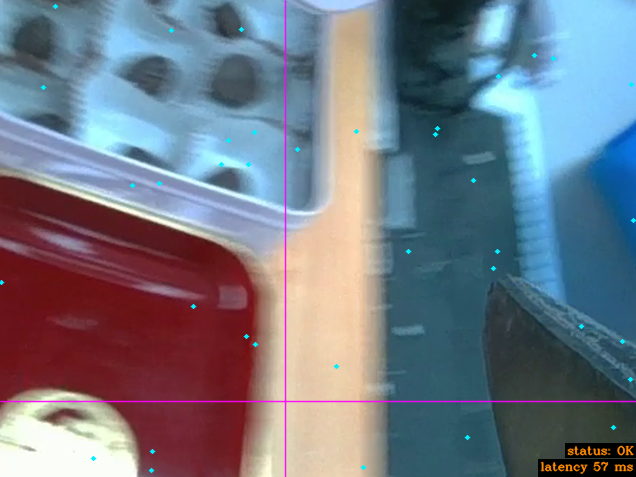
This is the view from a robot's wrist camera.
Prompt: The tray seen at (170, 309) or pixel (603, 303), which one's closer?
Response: The tray seen at (170, 309).

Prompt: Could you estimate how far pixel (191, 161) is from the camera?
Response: About 47.3 cm.

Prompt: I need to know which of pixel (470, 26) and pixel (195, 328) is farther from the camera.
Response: Pixel (470, 26).

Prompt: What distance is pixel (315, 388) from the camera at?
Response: About 47.9 cm.

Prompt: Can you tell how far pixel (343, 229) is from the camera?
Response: About 53.8 cm.

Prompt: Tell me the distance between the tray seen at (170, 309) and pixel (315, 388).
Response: About 8.6 cm.

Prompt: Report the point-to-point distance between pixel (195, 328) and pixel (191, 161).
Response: About 8.6 cm.

